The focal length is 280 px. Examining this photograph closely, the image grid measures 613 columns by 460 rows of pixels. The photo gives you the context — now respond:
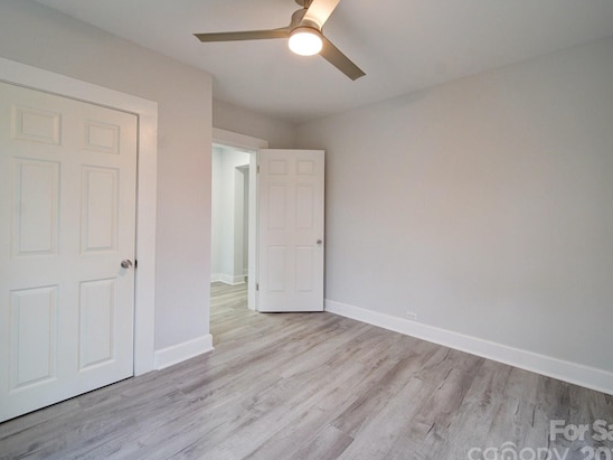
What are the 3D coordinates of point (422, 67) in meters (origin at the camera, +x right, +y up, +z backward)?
(1.04, 1.46, -2.48)

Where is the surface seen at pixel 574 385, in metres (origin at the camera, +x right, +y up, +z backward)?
(2.03, -1.17, -2.20)

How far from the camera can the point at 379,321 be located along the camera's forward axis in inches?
132

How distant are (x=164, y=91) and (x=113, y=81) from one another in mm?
368

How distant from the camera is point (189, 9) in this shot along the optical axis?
5.92 ft

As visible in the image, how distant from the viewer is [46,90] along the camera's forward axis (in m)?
1.79

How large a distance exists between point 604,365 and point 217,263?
5179mm

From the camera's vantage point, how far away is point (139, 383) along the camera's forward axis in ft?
7.24

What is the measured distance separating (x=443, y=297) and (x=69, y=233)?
3189mm

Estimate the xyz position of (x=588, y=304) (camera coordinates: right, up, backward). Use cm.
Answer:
(214, -56, -218)

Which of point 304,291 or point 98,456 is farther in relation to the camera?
point 304,291

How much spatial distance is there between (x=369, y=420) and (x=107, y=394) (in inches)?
71.0

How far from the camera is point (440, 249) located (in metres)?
2.89

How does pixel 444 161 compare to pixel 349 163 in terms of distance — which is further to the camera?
pixel 349 163

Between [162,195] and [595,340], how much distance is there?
354 centimetres

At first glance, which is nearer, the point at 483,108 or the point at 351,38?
the point at 351,38

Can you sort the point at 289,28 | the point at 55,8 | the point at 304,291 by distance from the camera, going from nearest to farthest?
the point at 289,28 → the point at 55,8 → the point at 304,291

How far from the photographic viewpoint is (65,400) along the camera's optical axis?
1980 millimetres

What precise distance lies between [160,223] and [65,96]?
3.44 ft

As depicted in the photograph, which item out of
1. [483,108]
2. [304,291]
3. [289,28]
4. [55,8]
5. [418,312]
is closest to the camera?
[289,28]

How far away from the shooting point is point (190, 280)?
2597 millimetres

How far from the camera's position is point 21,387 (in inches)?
71.9

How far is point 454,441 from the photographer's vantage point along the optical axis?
1.67m
